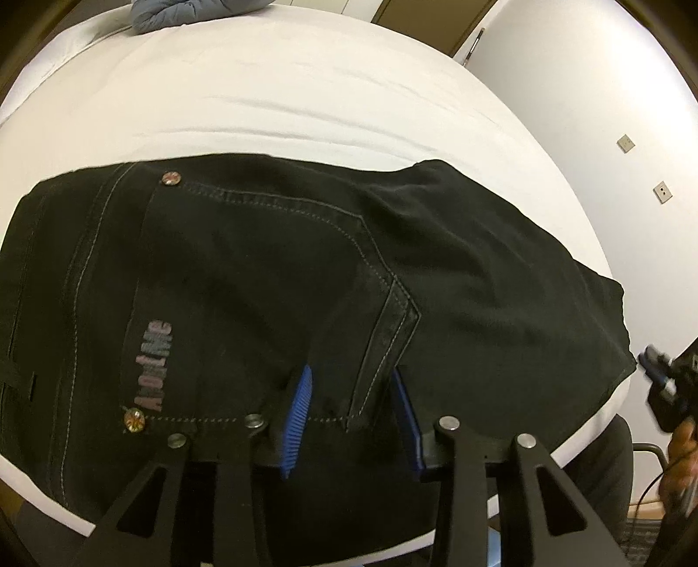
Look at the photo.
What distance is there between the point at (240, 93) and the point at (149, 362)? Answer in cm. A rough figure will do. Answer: Approximately 25 cm.
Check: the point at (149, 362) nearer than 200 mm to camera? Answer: Yes.
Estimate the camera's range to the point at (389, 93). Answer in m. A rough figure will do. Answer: Approximately 0.30 m.
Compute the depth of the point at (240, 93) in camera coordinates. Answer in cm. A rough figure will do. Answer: Approximately 20 cm.
